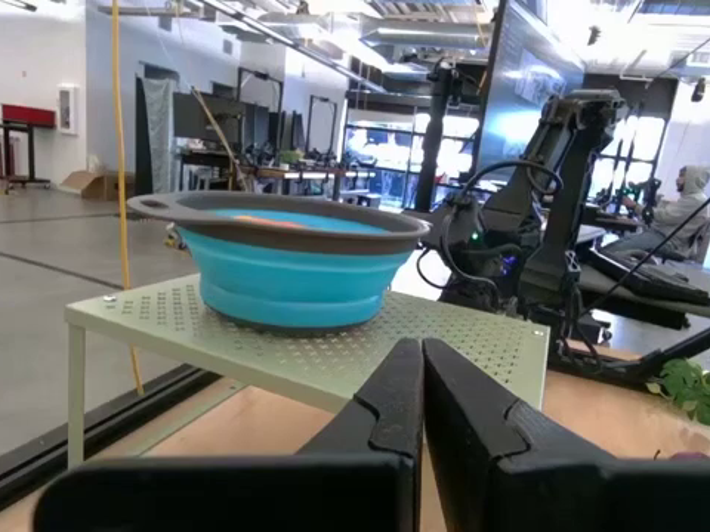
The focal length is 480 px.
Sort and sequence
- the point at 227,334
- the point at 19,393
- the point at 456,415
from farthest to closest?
1. the point at 19,393
2. the point at 227,334
3. the point at 456,415

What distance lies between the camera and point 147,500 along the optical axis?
3.7cm

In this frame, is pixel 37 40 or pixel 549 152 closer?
pixel 549 152

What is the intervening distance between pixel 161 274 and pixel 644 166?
14.701 ft

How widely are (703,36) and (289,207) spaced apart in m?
5.200

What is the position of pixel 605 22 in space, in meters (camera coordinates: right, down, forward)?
(2.156, -2.093, 4.016)

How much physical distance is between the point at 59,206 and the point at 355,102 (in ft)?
11.725

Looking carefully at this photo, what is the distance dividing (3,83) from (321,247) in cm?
691.9

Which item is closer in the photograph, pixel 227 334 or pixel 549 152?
pixel 227 334

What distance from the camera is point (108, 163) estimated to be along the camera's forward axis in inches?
235.74

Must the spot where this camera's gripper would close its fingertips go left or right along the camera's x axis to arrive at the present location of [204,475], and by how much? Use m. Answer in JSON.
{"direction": "left", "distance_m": 0.026}

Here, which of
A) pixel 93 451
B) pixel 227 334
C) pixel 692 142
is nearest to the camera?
pixel 227 334

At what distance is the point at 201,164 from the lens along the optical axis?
4957 mm

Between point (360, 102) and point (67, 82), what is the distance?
3352 millimetres

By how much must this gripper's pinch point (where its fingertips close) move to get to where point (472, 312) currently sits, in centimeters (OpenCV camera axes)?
(9.5, 2.3, 33.1)

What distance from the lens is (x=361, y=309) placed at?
0.343m

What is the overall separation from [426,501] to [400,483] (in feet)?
1.364

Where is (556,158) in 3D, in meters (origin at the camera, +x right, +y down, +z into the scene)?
(0.262, -0.139, 0.611)

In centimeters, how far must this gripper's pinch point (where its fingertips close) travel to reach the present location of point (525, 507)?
5.9

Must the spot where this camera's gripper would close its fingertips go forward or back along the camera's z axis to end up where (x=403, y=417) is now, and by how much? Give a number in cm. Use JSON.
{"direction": "back", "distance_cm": 4.1}

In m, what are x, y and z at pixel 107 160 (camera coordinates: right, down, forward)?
(-3.031, -1.297, 5.968)

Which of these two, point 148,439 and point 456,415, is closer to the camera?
point 456,415

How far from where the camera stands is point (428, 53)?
5.063m

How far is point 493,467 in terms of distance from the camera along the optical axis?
0.195 ft

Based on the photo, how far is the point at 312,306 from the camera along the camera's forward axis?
0.318 metres

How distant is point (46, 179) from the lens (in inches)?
233.42

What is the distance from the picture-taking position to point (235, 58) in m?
5.252
